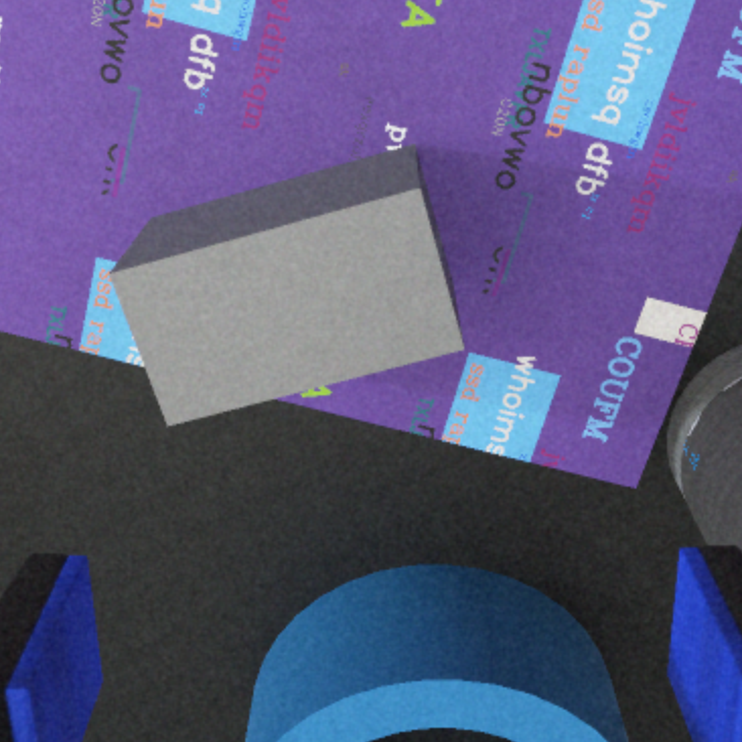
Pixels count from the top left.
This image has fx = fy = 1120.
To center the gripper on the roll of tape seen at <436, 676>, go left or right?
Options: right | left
right
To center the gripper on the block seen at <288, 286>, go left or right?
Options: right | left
left
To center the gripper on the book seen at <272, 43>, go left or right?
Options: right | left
left
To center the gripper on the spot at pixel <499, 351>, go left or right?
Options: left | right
right
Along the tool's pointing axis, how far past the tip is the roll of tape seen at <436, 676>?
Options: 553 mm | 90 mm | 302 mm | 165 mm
90 mm
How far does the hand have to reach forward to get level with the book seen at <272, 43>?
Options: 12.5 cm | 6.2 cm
12.5 cm
